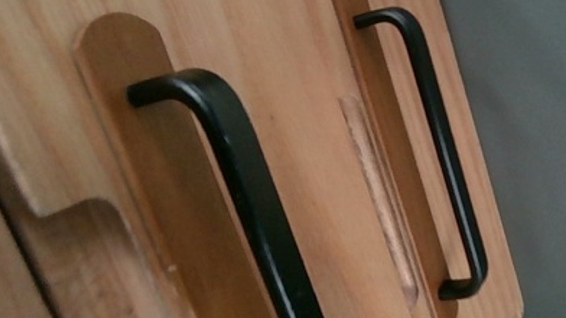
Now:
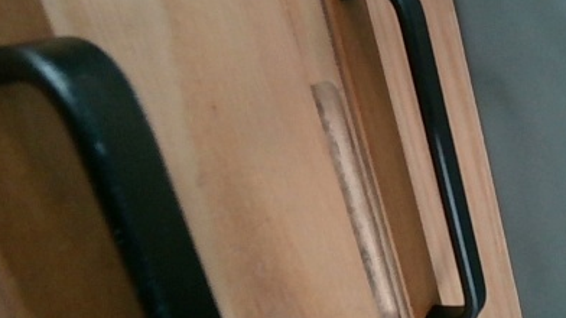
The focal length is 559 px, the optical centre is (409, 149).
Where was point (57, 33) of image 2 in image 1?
[174, 68]
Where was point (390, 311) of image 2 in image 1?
[409, 284]
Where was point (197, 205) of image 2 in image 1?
hidden
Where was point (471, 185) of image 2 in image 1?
[470, 181]
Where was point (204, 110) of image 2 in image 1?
[266, 120]
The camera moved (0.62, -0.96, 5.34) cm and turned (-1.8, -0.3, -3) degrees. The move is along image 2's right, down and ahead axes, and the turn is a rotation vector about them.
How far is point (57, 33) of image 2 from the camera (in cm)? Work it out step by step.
Match in image 1: (174, 68)
Lens distortion: small
Corrected for the turn = (174, 68) rotated by (1.8, 0.3, 3) degrees = (181, 38)
Disparity in x = 181 - 57 = 124 px
Pixels from centre = 181 - 409 = -228 px
Depth = (focal length · move right - pixels from centre · move ahead) / disparity = (559 · 0.62 - (-228) · 5.34) / 124 = (346.58 - (-1217.52)) / 124 = 1564.1 / 124 = 12.6 cm
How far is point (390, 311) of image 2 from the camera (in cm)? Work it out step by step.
Match in image 1: (409, 284)
Lens distortion: small
Corrected for the turn = (409, 284) rotated by (1.8, 0.3, 3) degrees = (405, 265)
Disparity in y = 265 - 311 = -46 px
Pixels from centre = 265 - 149 = 116 px
Depth = (focal length · move down - pixels from centre · move ahead) / disparity = (559 · (-0.96) - 116 · 5.34) / (-46) = (-536.64 - 619.44) / (-46) = -1156.08 / (-46) = 25.1 cm
